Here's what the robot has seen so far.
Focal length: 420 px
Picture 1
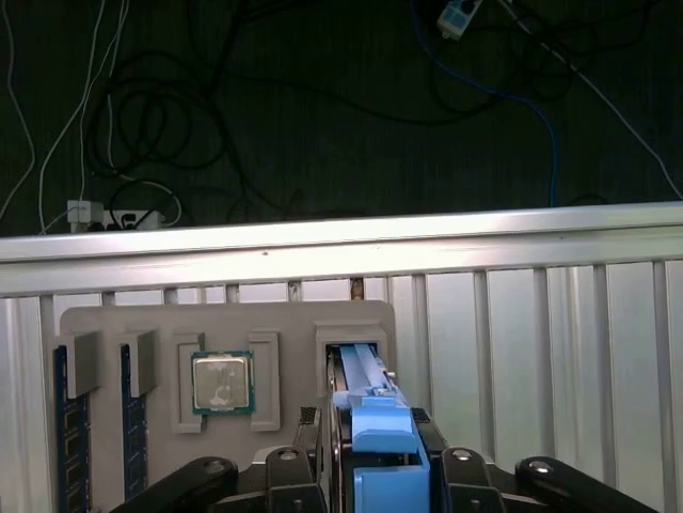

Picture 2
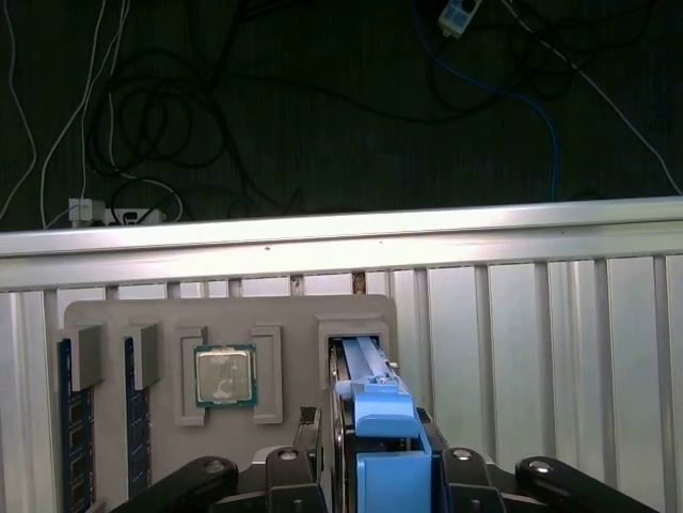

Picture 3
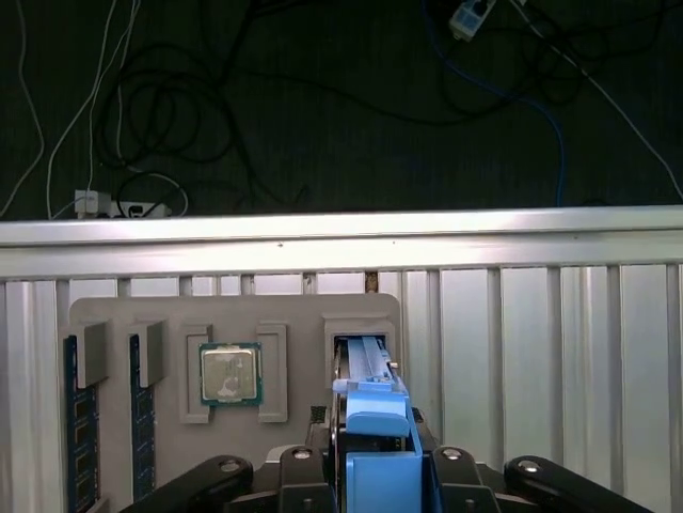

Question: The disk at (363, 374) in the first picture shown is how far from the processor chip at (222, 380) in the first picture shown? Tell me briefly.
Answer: Best guess: 114 mm.

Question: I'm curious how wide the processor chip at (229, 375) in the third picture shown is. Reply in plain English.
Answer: The processor chip at (229, 375) in the third picture shown: about 37 mm.

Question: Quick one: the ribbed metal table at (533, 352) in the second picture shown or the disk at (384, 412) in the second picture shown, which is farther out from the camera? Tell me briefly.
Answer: Looks like the ribbed metal table.

